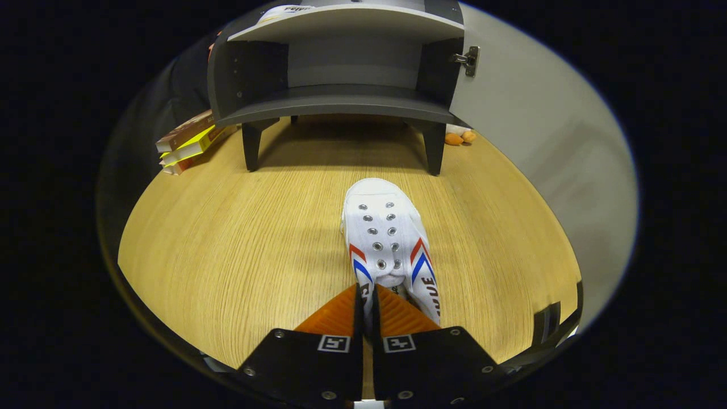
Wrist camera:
Going by depth from the camera, is the spot at pixel [512, 212] the nearer one relative to the white shoe near [386, 238]? Return a boolean.
False
If I'm looking through this camera, how far away is the wooden tabletop near [227, 238]? Give it in mm.
188
Are the camera and the shoe cabinet near [341, 73] separated by more than 200 mm? Return a boolean.
True
Report the point-to-point distance between the shoe cabinet near [341, 73] and the wooden tabletop near [227, 238]. Give it in mm.
492
Of the spot at pixel [405, 317] and the spot at pixel [272, 296], which has the smaller depth?
spot at pixel [405, 317]
I'd like the distance from the camera to the spot at pixel [247, 303]. Give it in mm.
141
The spot at pixel [242, 253] or the spot at pixel [341, 191]: which one is nearer the camera?
spot at pixel [242, 253]
I'd like the distance from the camera to the spot at pixel [339, 341]. Give it in mm.
64
